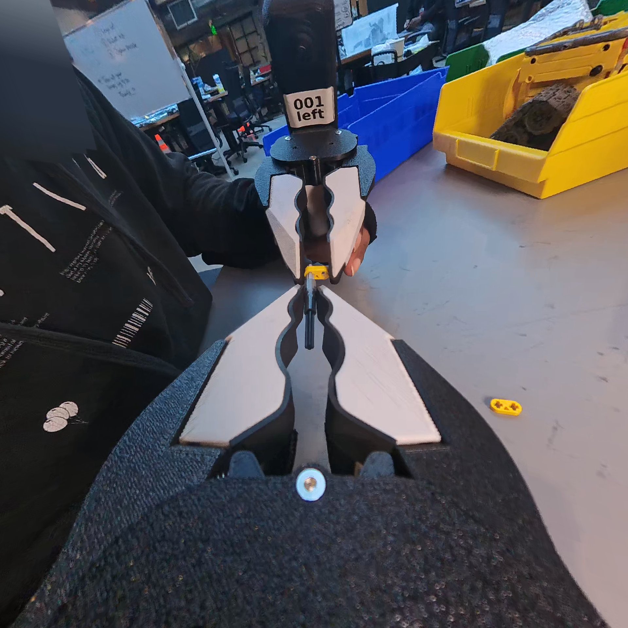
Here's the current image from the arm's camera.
Say how far the black axle at pixel 309,322 is from the point at 185,300. Roughly is fine. Use a full sentence. A string stretched from the black axle at pixel 309,322 to the point at 185,300 would measure 0.19 metres.
does the black axle at pixel 309,322 sit closer to the lens than the point at 442,306 does
(yes/no) Yes
Quick sanity check: the point at 385,245 more than 0.2 metres out from the camera? (yes/no) Yes
